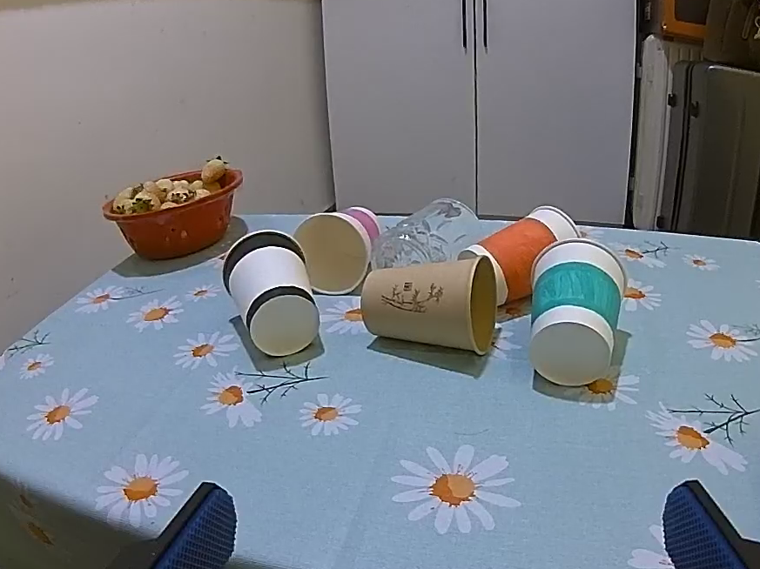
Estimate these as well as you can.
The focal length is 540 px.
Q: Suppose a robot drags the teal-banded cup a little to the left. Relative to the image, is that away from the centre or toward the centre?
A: Toward the centre
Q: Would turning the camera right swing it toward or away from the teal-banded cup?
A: Toward
